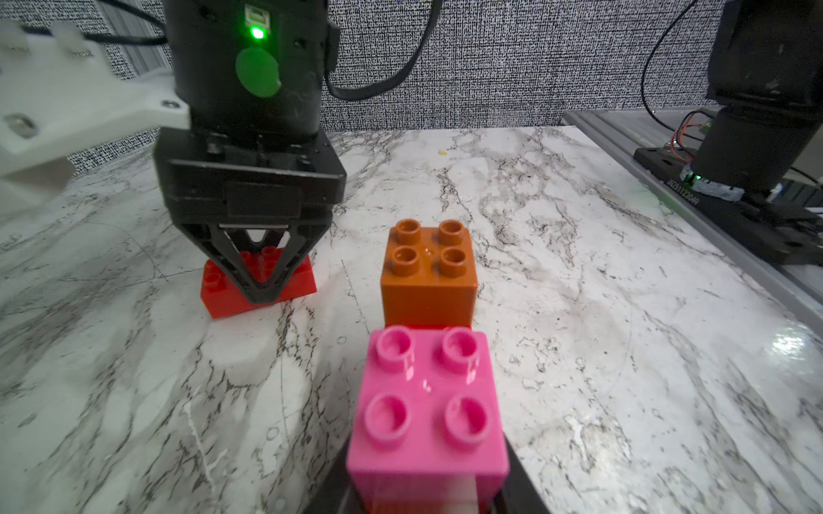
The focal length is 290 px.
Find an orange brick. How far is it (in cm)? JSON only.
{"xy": [430, 275], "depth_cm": 9.0}
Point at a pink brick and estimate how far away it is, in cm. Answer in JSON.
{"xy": [427, 448], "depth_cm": 5.9}
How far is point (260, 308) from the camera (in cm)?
16.8
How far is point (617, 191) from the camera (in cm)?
27.3
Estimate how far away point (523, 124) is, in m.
0.472
